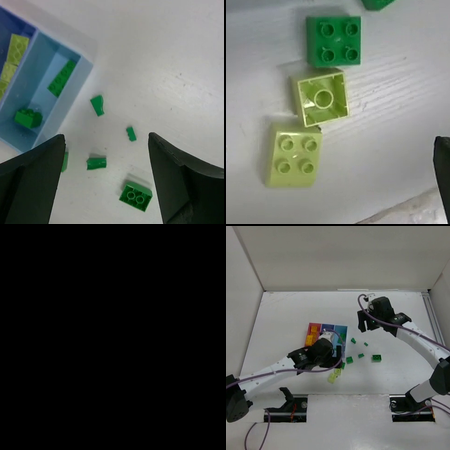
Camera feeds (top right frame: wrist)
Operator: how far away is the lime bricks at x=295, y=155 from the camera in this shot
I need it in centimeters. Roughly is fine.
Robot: 24 cm.
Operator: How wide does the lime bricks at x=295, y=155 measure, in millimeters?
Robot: 34 mm or so.
